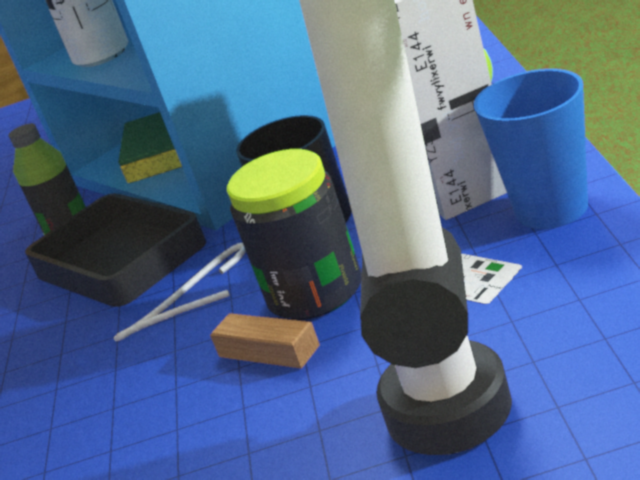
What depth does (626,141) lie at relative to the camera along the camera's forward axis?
229.4 centimetres

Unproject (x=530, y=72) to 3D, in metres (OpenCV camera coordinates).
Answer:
(0.180, -0.143, 0.915)

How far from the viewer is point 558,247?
2.897 ft

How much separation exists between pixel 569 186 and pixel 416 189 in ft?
0.96

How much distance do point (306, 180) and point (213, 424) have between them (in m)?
0.20

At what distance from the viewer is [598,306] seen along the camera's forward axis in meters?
0.80

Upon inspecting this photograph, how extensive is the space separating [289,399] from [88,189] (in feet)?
1.79

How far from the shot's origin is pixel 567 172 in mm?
880

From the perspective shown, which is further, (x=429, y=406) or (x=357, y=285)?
(x=357, y=285)

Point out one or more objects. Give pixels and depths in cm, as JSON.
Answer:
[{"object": "sponge", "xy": [147, 149], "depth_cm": 119.7}, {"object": "jar", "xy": [294, 234], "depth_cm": 85.1}]

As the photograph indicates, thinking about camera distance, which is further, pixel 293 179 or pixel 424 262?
pixel 293 179

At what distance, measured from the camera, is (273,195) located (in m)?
0.84

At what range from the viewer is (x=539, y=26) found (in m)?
2.96

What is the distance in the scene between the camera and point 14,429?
88.7cm

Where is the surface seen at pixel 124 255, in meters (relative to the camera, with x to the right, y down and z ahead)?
(-0.198, 0.016, 1.089)

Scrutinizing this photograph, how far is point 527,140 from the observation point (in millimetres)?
857

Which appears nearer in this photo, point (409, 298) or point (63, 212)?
point (409, 298)

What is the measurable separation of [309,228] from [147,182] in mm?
391
